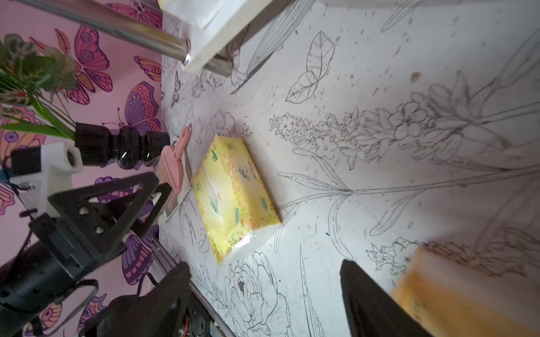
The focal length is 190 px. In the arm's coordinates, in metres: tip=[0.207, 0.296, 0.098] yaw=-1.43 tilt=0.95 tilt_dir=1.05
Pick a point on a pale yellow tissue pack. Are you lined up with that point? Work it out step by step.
Pale yellow tissue pack: at (240, 220)
Spot straight below the gripper: (348, 237)
Offset right in the image ≈ -0.097 m
Offset up in the image ≈ 0.003 m
Image right, in the arm's axes = (cos(yaw), sin(yaw)) = (cos(-1.43), sin(-1.43)) = (0.140, -0.990)
Image up, in the arm's axes = (-sin(yaw), cos(yaw)) = (0.990, 0.140)
Move = offset right × image right + offset up × image up = -0.097 × (0.140, -0.990) + 0.003 × (0.990, 0.140) = (-0.011, 0.096) m
Goal = tip + move = (0.207, 0.296) + (-0.011, 0.096) = (0.196, 0.392) m
Length of the move = √((-0.011)² + 0.096²) = 0.097 m
Lined up (within 0.02 m)? 0.097 ≥ 0.02, so no
